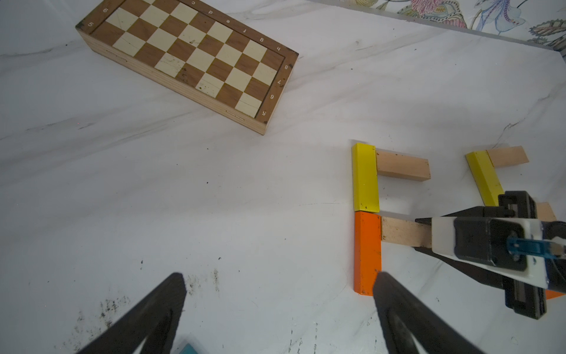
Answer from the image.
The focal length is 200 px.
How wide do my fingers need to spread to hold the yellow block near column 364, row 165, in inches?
1.3 in.
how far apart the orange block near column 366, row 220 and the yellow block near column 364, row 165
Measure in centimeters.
6.9 cm.
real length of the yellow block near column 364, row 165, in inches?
3.4 in.
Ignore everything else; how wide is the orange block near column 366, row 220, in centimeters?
3.2 cm.
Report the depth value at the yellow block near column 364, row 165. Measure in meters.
0.271 m.
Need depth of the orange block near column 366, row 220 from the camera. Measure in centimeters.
25.0 cm.
